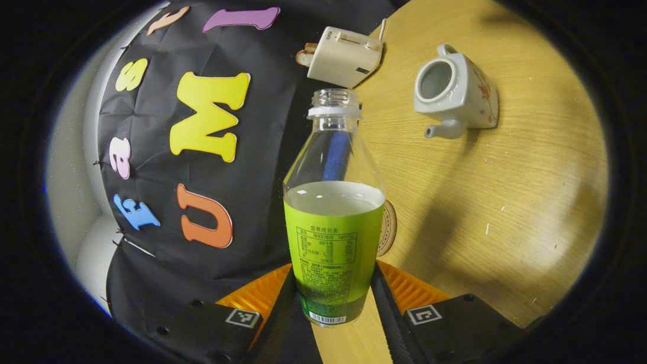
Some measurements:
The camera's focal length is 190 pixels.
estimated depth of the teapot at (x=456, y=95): 90mm
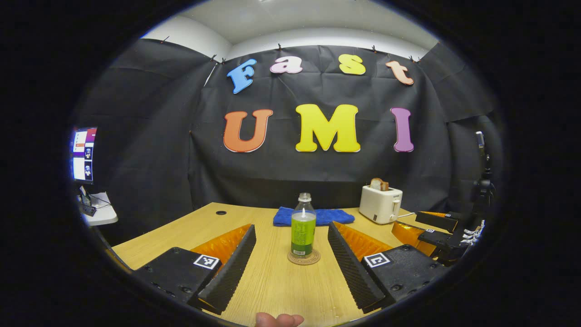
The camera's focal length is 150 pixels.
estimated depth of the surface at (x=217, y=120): 760mm
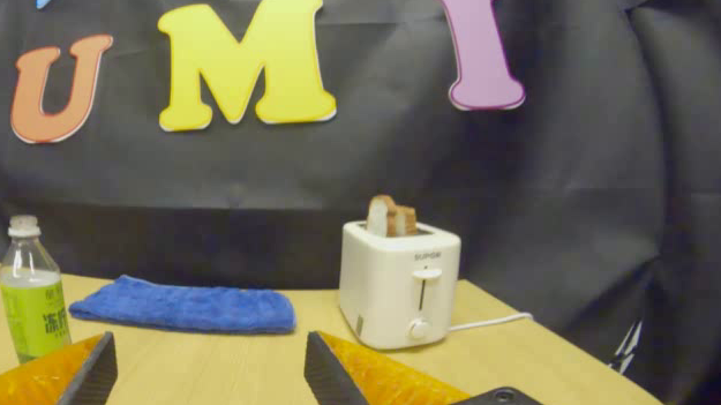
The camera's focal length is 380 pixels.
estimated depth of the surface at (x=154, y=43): 632mm
